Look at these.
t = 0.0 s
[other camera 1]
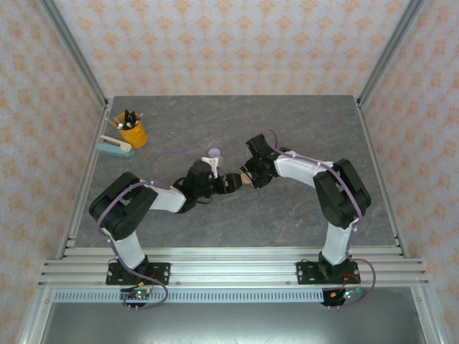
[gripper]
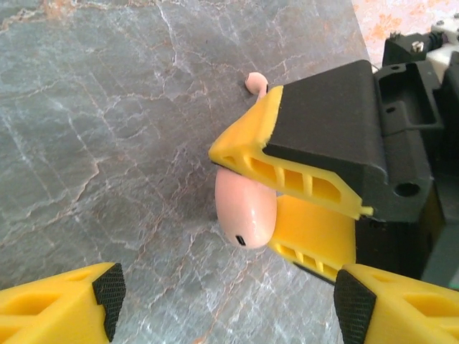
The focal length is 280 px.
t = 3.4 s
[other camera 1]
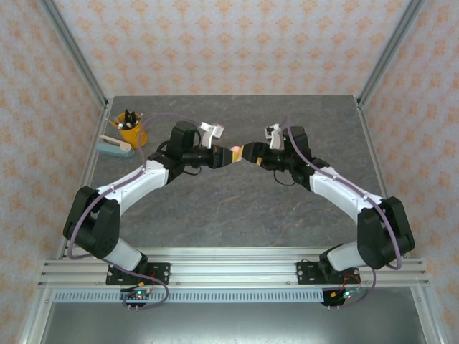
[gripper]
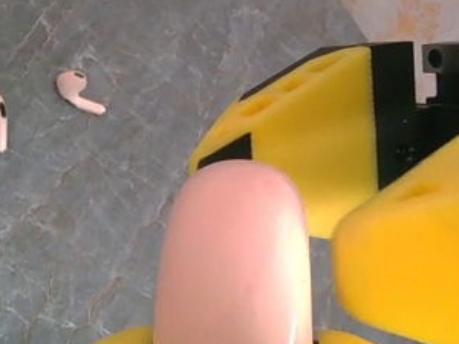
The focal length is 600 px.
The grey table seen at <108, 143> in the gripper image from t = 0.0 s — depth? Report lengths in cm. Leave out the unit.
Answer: 12.6
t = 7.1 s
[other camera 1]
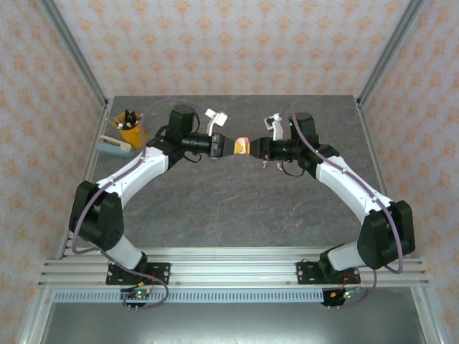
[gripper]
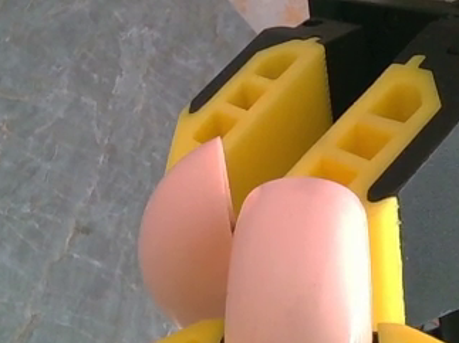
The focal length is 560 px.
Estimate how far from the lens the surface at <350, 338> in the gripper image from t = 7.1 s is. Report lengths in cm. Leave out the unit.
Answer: 6.8
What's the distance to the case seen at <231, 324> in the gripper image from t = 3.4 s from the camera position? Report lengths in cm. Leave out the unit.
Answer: 7.0
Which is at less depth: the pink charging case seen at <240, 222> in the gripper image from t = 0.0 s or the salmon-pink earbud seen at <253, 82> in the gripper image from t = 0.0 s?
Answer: pink charging case
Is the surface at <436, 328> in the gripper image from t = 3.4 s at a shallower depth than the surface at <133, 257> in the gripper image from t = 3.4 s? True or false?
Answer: True.
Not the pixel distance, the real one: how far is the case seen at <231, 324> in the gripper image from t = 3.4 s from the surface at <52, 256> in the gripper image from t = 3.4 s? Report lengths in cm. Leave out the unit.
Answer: 24.3
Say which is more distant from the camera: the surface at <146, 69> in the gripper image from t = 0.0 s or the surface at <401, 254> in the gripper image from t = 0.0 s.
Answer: surface at <146, 69> in the gripper image from t = 0.0 s
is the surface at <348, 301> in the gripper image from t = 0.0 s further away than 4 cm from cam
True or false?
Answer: True.
